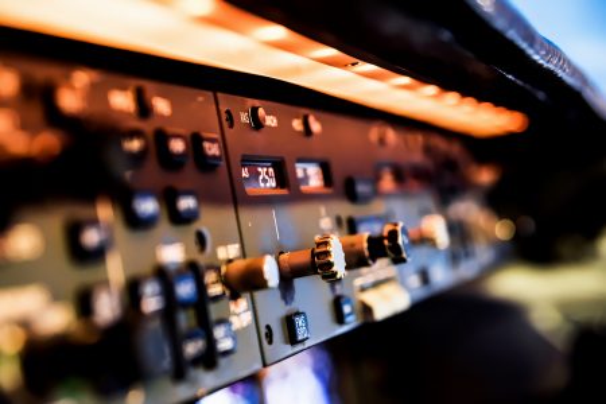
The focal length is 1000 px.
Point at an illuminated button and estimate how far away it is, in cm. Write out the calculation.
Pixel: (100, 305)
Endpoints: (80, 291), (120, 317)
Apparent size = sqrt((120 - 80)^2 + (317 - 291)^2) = 48 px
Actual size: about 1.8 cm
Distance from the camera = focal length * actual size / apparent size = 1000 * 1.8 / 48 = 37.5 cm
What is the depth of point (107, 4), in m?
0.370
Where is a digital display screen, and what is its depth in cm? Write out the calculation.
Pixel: (263, 177)
Endpoints: (243, 173), (284, 181)
Apparent size = sqrt((284 - 243)^2 + (181 - 173)^2) = 42 px
Actual size: about 2.1 cm
Distance from the camera = focal length * actual size / apparent size = 1000 * 2.1 / 42 = 50.0 cm
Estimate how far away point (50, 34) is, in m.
0.395
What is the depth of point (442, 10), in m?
0.408
